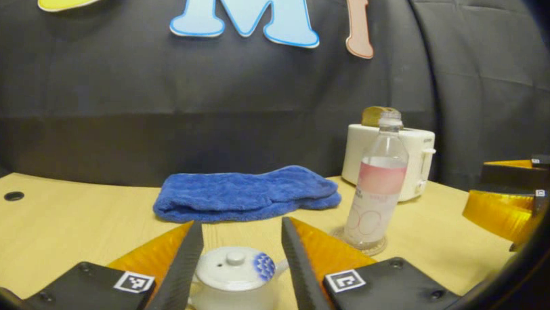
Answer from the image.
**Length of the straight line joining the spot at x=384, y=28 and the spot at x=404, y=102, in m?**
Straight line: 0.318 metres.

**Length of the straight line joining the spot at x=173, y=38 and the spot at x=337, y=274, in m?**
Straight line: 0.519 metres.

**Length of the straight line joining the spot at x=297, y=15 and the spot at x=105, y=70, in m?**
Straight line: 0.512 metres.

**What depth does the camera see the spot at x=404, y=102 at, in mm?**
Estimated at 683 millimetres.

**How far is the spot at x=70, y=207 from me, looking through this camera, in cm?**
Close to 25.8 centimetres.

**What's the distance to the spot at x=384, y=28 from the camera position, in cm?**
I'd say 60.5 centimetres.

